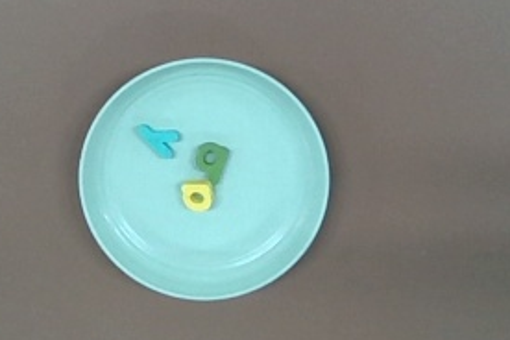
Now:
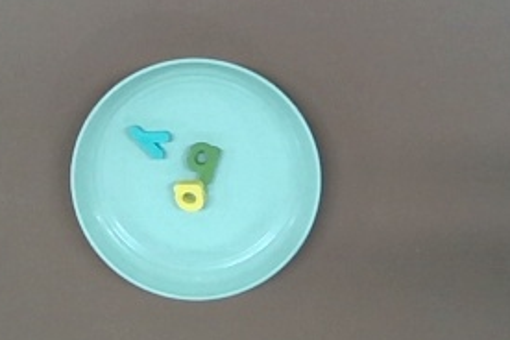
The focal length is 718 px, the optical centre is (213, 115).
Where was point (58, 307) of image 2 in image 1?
[63, 305]
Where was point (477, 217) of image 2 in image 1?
[484, 220]
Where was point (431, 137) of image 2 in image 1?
[439, 140]
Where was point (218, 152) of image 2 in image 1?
[227, 152]
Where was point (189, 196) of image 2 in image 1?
[197, 196]
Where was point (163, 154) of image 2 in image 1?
[172, 153]
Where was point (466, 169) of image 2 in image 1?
[474, 172]
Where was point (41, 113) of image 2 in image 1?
[50, 111]
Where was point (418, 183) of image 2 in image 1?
[426, 186]
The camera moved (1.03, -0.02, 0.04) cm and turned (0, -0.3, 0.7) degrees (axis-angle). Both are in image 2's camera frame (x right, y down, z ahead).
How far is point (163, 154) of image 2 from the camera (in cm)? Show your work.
In image 1: (172, 153)
Lens distortion: small
Without the rotation = (172, 153) rotated by (0, 0.3, -0.7) degrees = (176, 153)
Disparity in x = 176 - 163 = 13 px
Pixels from centre = 176 - 213 = -37 px
Depth = (focal length * move right - pixels from centre * move ahead) / disparity = (718 * 1.03 - (-37) * 0.04) / 13 = (739.54 - (-1.48)) / 13 = 741.02 / 13 = 57.0 cm
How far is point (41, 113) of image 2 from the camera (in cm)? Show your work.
In image 1: (50, 111)
Lens distortion: small
Without the rotation = (50, 111) rotated by (0, 0.3, -0.7) degrees = (54, 113)
Disparity in x = 54 - 41 = 13 px
Pixels from centre = 54 - 213 = -159 px
Depth = (focal length * move right - pixels from centre * move ahead) / disparity = (718 * 1.03 - (-159) * 0.04) / 13 = (739.54 - (-6.36)) / 13 = 745.9 / 13 = 57.4 cm
